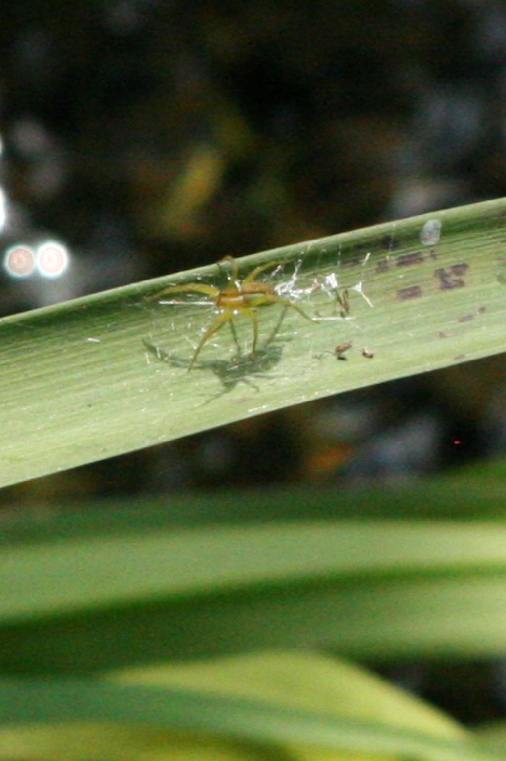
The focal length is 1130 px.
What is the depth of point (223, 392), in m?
0.138
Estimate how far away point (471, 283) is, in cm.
14.3
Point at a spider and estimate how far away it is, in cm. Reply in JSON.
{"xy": [234, 300], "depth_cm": 14.9}
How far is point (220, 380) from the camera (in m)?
0.141
